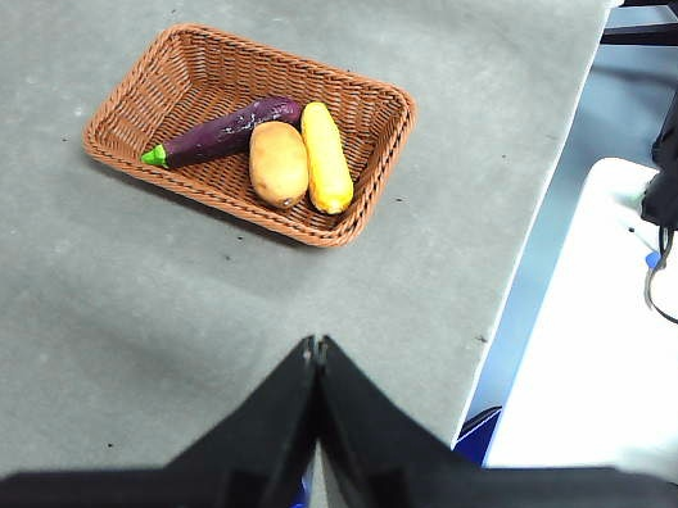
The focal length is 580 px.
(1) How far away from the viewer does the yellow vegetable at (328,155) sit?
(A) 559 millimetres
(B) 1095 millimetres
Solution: A
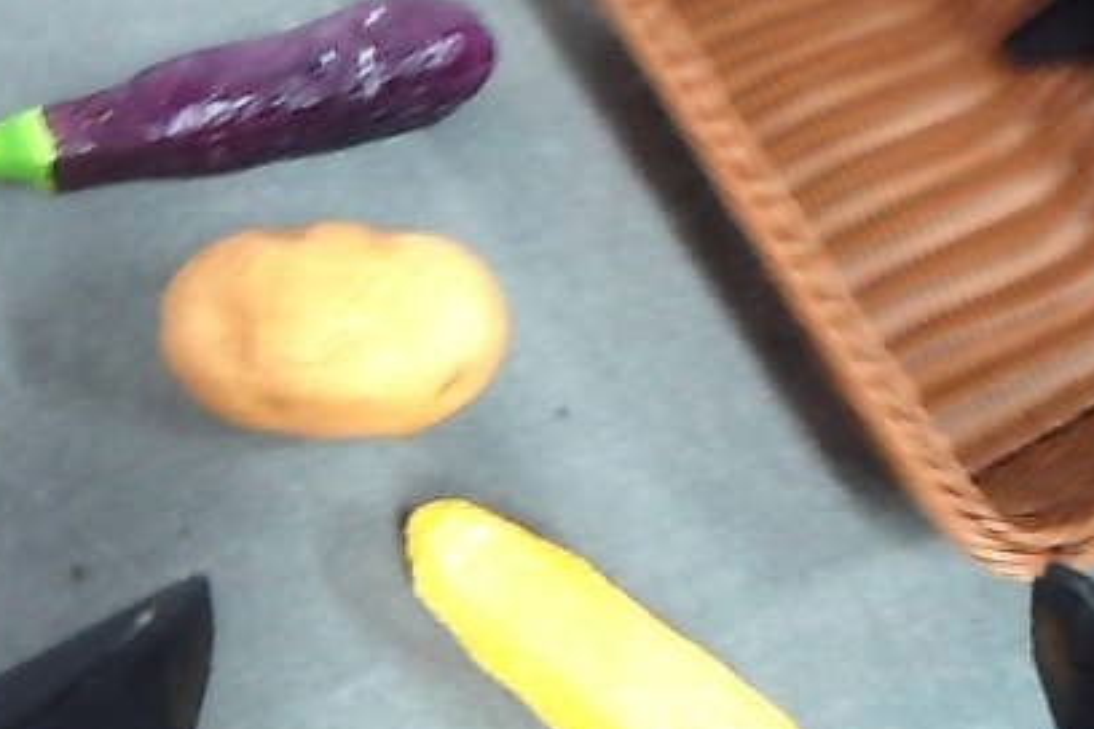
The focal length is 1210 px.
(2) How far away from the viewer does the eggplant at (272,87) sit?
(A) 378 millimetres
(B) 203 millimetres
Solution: A
